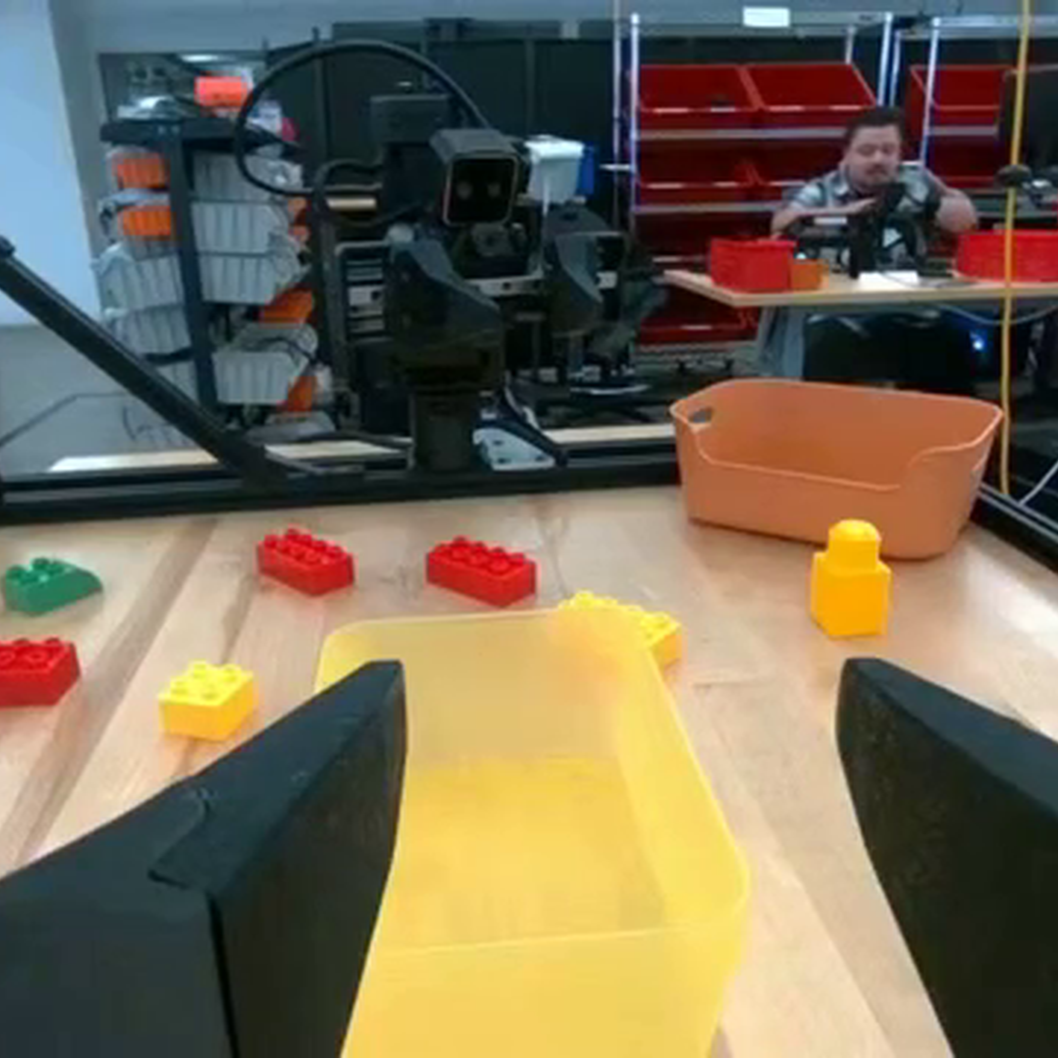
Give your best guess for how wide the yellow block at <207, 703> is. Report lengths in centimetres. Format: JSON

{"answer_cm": 4.1}

